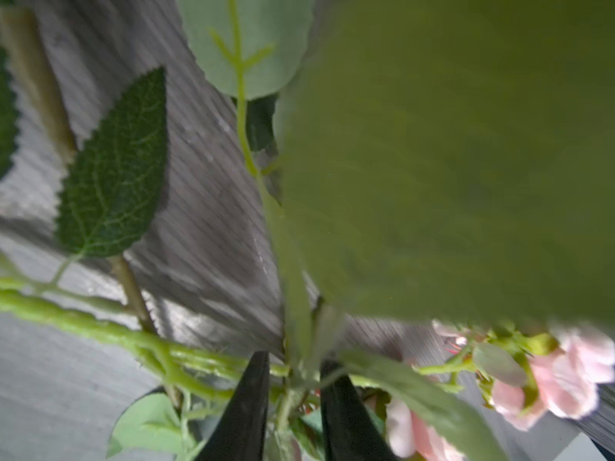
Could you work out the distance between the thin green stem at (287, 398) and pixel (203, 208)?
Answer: 8 centimetres
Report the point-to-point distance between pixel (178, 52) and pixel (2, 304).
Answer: 8 centimetres
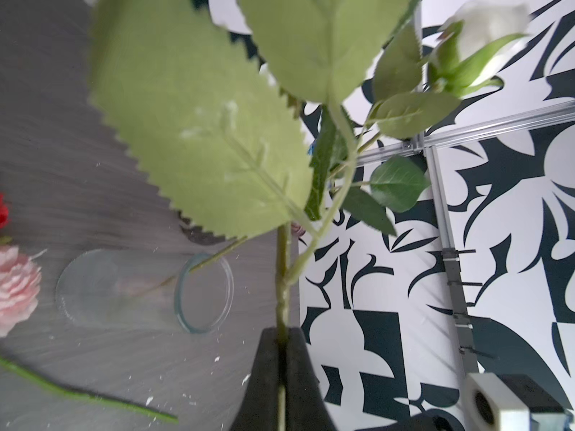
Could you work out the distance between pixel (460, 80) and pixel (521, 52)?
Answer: 51 centimetres
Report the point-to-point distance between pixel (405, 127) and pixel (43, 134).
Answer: 38 centimetres
